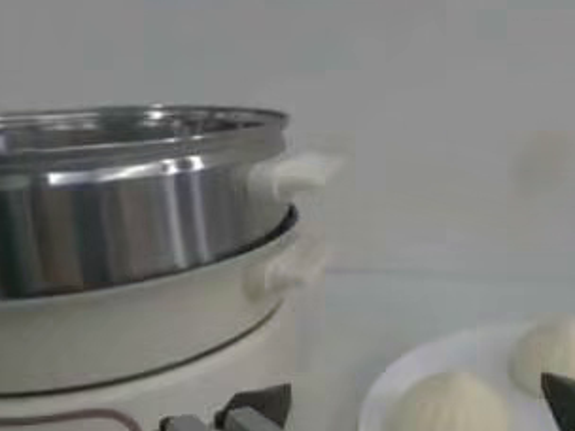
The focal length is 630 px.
Q: Is point (243, 341) nearer than 30 inches to the camera or not?
A: Yes.
Q: From the camera, how far is point (320, 326)?
A: 24.8 inches.
Q: Of the two, point (428, 331) and point (127, 14), which is closest to the camera?
A: Point (428, 331).
Q: What is the true 3D distance from point (320, 326) to point (428, 331)?
A: 4.3 inches.
